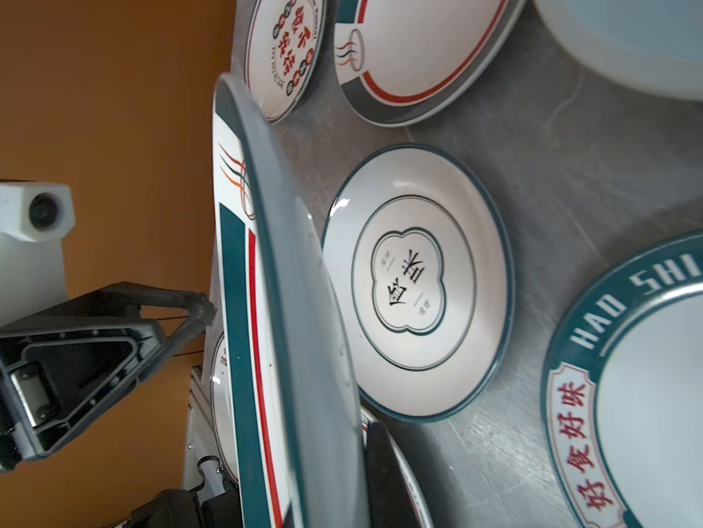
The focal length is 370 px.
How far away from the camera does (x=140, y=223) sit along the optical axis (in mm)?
624

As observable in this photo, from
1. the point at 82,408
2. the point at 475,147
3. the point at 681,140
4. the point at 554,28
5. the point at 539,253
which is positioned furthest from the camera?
the point at 475,147

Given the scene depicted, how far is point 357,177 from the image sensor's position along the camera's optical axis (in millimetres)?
330

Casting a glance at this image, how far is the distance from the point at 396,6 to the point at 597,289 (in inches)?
10.73

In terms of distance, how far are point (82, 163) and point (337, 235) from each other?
468mm

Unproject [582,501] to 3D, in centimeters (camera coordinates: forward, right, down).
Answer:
(20.3, 12.1, 11.5)

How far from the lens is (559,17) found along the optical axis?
0.132 m

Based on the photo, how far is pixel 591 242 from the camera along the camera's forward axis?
207 millimetres

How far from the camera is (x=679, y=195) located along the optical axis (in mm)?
178

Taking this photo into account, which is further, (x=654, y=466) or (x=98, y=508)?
(x=98, y=508)

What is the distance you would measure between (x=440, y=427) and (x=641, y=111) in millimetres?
233

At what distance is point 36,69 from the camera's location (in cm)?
50.4

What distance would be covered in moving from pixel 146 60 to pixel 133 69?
0.025m

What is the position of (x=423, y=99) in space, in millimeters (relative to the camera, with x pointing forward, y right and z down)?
(280, 57, -122)

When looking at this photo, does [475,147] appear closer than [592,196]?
No

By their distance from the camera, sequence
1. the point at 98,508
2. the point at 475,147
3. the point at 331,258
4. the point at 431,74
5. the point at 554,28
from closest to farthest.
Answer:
the point at 554,28, the point at 475,147, the point at 431,74, the point at 331,258, the point at 98,508

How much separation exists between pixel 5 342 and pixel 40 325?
0.017 metres

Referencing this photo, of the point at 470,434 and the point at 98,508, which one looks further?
the point at 98,508

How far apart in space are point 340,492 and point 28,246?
0.805ft

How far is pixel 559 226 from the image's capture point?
0.722 feet

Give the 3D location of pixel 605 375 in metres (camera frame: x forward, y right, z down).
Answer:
(0.199, 0.134, 0.054)

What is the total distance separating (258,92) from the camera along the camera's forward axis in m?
0.509

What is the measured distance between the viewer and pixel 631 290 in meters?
0.184
